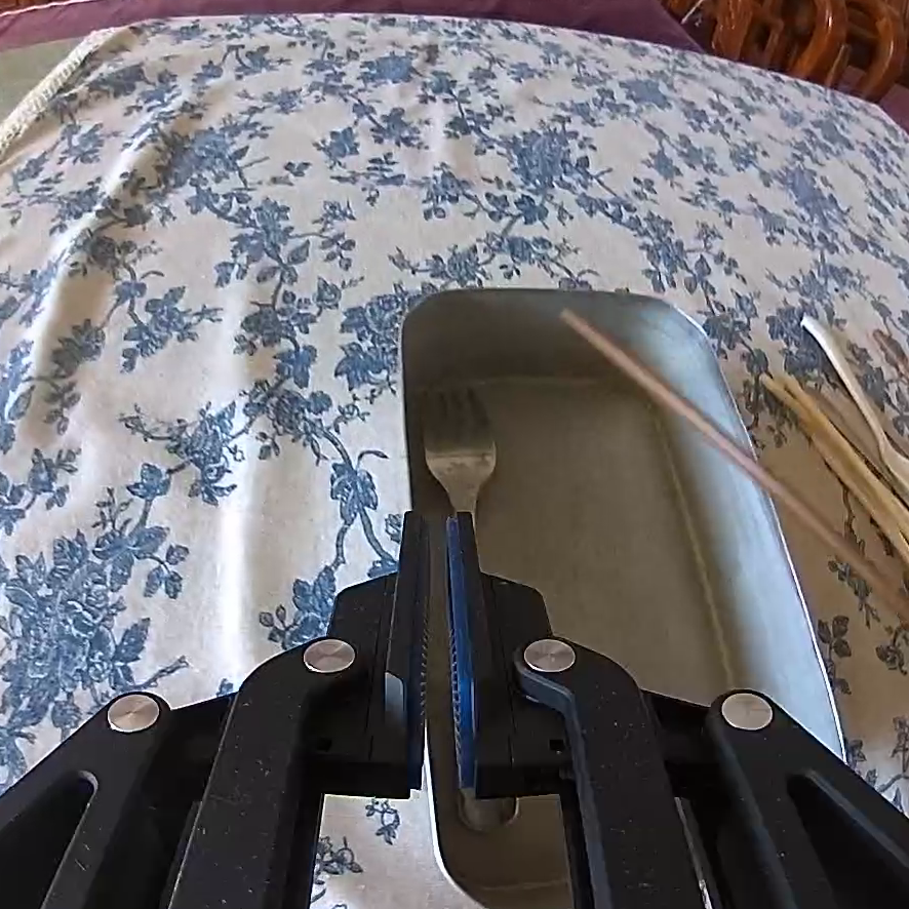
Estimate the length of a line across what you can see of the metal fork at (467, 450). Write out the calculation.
Real span ≈ 2.7 cm
Edges: (425, 457), (494, 446)
Span in pixels = √((494 - 425)² + (457 - 446)²) = 70 px
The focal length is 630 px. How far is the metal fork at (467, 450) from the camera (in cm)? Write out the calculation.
Depth = focal length × real span / span in pixels = 630 × 2.7 / 70 = 24.3 cm
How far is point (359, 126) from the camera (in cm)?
41.1
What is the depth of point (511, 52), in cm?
53.2
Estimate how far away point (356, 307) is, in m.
0.300
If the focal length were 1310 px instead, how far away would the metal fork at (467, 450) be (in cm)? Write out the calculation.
Depth = focal length × real span / span in pixels = 1310 × 2.7 / 70 = 50.5 cm
